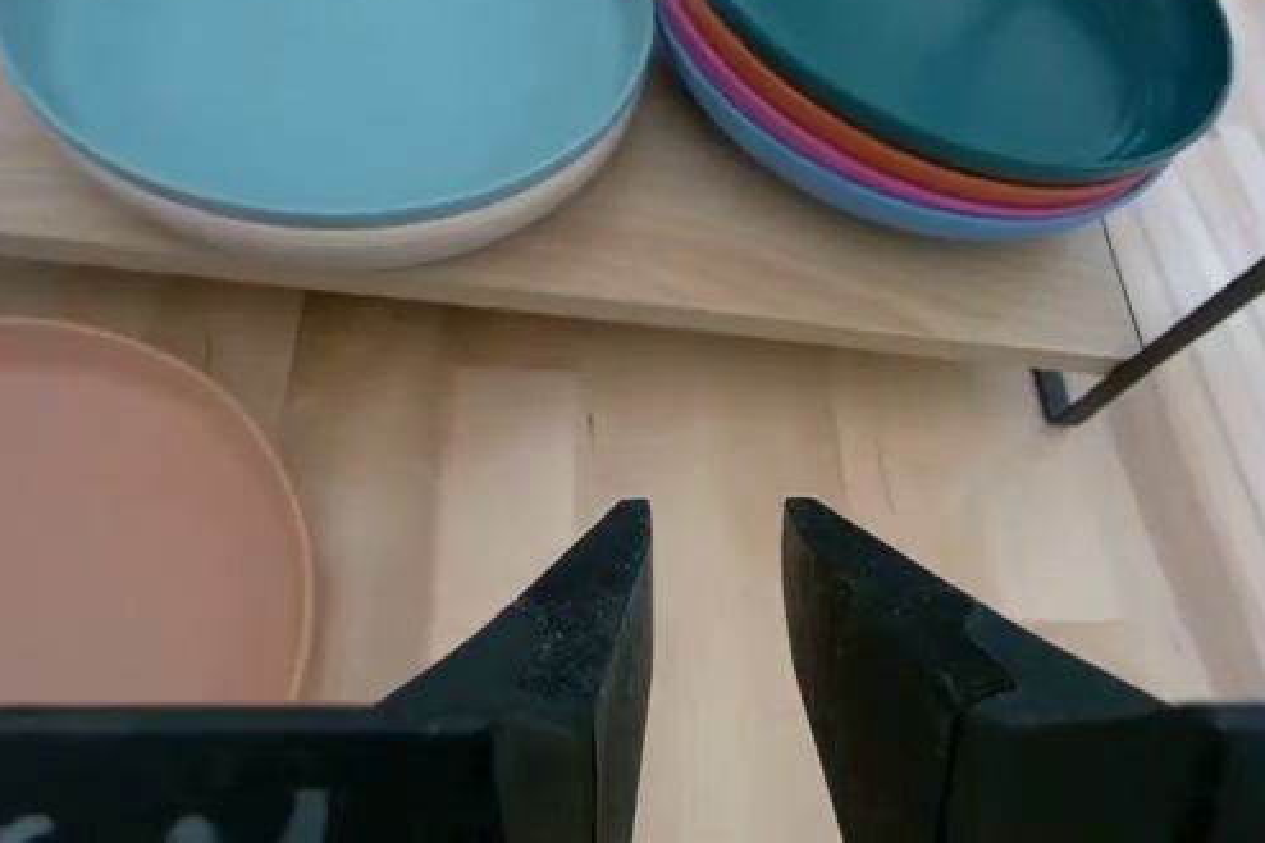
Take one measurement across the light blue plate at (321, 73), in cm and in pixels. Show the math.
Physical size: about 17.6 cm
Edge pixels: (8, 73), (641, 73)
Apparent size = 641 - 8 = 633 px
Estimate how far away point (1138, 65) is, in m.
0.30
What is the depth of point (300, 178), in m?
0.24
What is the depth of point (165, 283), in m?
0.27
